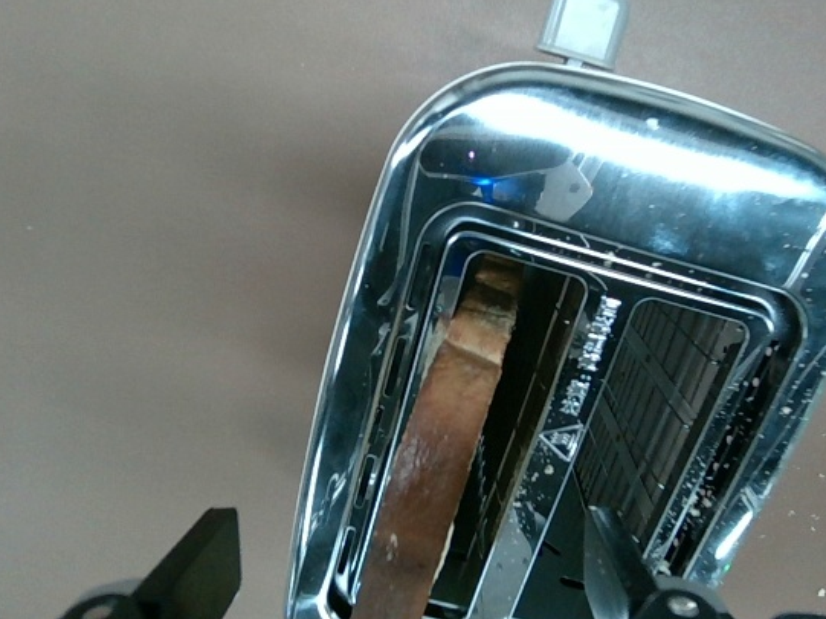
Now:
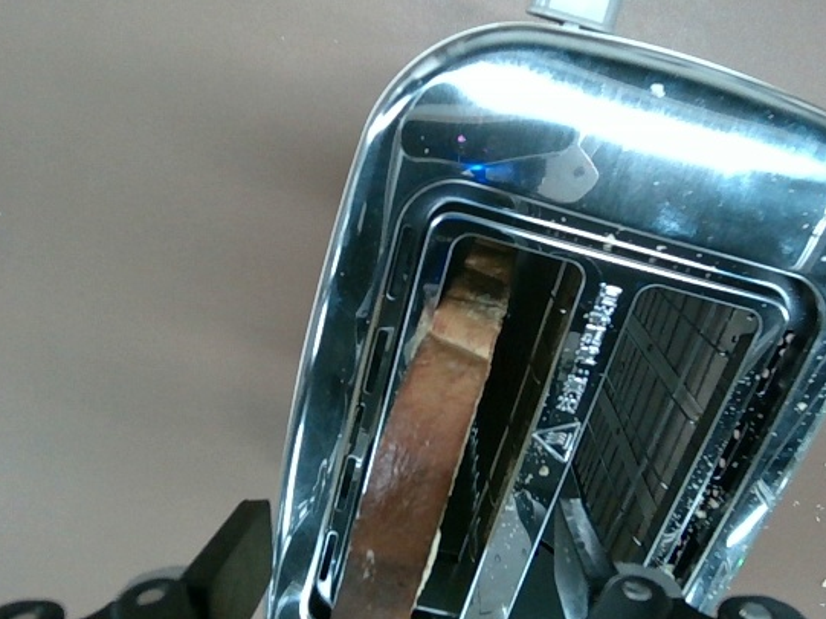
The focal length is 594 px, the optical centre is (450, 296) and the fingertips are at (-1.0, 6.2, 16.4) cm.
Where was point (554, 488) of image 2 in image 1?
[558, 486]
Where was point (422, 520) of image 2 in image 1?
[441, 508]
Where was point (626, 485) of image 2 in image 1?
[626, 488]
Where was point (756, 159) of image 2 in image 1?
[742, 185]
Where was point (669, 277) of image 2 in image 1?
[664, 291]
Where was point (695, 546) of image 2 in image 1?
[689, 543]
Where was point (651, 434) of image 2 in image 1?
[649, 439]
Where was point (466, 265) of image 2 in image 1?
[477, 279]
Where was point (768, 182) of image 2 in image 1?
[752, 206]
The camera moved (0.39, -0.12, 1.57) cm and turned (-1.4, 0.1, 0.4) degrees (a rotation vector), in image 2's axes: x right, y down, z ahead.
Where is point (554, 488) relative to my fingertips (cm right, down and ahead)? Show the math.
Match in image 1: (558, 486)
Lens distortion: small
With the camera's turn undone = (558, 486) rotated by (1.4, -0.1, -0.4) degrees = (557, 469)
Disparity in y = 469 - 488 = -19 px
Pixels from centre = 469 - 296 = 173 px
Depth = (focal length * move down - pixels from centre * move ahead) / disparity = (594 * (-0.12) - 173 * 1.57) / (-19) = (-71.28 - 271.61) / (-19) = -342.89 / (-19) = 18.0 cm
Right of the camera = (x - centre x) * depth / focal length = (554 - 450) * 18.0 / 594 = 3.2 cm
Down from the camera = (y - centre y) * depth / focal length = (488 - 296) * 18.0 / 594 = 5.8 cm
From the fingertips = (right, down, depth) - fingertips = (3.2, 5.8, 18.0) - (-1.0, 6.2, 16.4) = (4.2, -0.4, 1.6) cm
Would the fingertips close on that exact spot? no
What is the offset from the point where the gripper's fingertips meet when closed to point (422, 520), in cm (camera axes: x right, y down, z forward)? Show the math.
Match in image 1: (441, 508)
Lens distortion: small
With the camera's turn undone = (441, 508) rotated by (1.4, -0.1, -0.4) degrees = (441, 492)
Disparity in y = 492 - 520 = -28 px
Pixels from centre = 492 - 296 = 196 px
Depth = (focal length * move down - pixels from centre * move ahead) / disparity = (594 * (-0.12) - 196 * 1.57) / (-28) = (-71.28 - 307.72) / (-28) = -379 / (-28) = 13.5 cm
Right of the camera = (x - centre x) * depth / focal length = (422 - 450) * 13.5 / 594 = -0.6 cm
Down from the camera = (y - centre y) * depth / focal length = (520 - 296) * 13.5 / 594 = 5.1 cm
From the fingertips = (right, down, depth) - fingertips = (-0.6, 5.1, 13.5) - (-1.0, 6.2, 16.4) = (0.4, -1.1, -2.9) cm
Would the fingertips close on that exact spot? maybe
